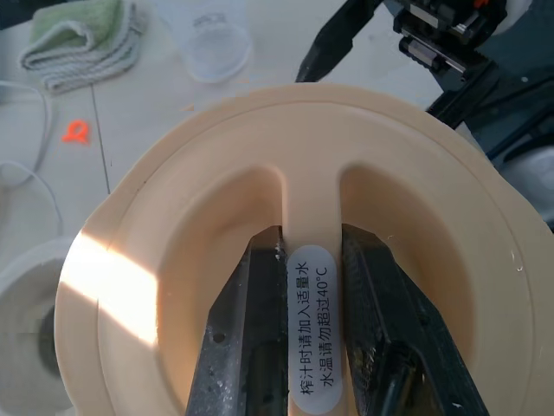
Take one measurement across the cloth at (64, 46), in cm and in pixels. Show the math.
Real size ≈ 15.7 cm
Opposite edges: (20, 59), (144, 25)
Size in the image = √((144 - 20)² + (59 - 25)²) = 129 px
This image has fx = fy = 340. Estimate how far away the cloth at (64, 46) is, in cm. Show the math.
Distance = focal length · real size / size in the image = 340 · 15.7 / 129 = 41.4 cm
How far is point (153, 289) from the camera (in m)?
0.091
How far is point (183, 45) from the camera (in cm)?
43.7
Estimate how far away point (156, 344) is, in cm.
9.0
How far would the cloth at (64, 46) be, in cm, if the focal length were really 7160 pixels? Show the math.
Distance = focal length · real size / size in the image = 7160 · 15.7 / 129 = 871.4 cm
